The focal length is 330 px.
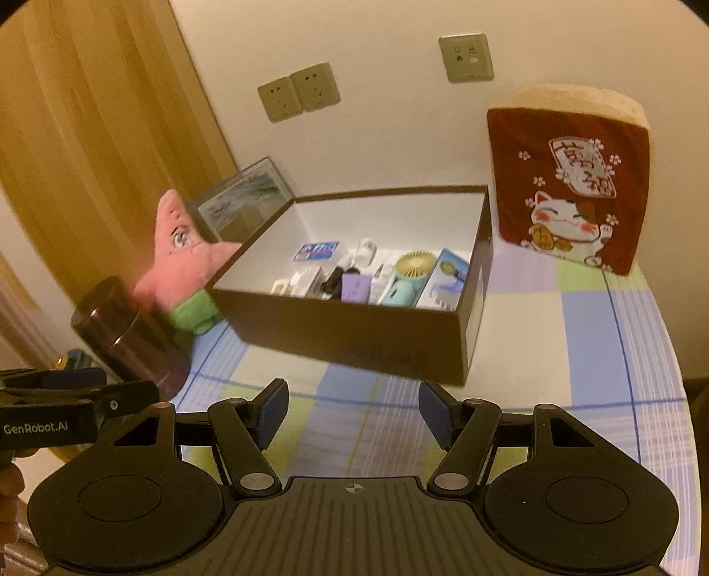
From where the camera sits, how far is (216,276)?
17.47 inches

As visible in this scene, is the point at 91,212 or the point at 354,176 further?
the point at 354,176

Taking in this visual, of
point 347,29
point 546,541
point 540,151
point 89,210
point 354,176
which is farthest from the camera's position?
point 354,176

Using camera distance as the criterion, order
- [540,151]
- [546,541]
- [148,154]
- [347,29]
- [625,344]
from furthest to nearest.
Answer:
[148,154], [347,29], [540,151], [625,344], [546,541]

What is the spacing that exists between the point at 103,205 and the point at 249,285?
0.982 feet

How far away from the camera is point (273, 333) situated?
0.425 meters

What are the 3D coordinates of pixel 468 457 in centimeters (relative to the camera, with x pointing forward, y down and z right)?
(6.5, 3.3, 2.5)

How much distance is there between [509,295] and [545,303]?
5.1 centimetres

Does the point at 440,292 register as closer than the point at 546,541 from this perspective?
No

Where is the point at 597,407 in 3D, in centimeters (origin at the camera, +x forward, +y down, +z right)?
(26.0, 10.3, 24.9)

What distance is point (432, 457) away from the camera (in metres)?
0.293

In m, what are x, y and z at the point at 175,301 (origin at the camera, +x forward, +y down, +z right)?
(0.480, -0.009, -0.288)

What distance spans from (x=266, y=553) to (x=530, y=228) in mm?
505

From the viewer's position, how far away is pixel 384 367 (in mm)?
369

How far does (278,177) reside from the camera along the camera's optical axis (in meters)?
0.689

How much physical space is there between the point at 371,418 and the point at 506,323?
0.200m

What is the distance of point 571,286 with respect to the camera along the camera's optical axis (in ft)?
1.256

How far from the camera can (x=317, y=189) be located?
28.35 inches

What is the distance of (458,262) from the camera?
0.402m

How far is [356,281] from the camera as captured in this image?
48.6cm

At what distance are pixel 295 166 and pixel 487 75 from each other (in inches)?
17.75

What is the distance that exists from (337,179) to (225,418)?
26.76 inches

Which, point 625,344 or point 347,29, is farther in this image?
point 347,29
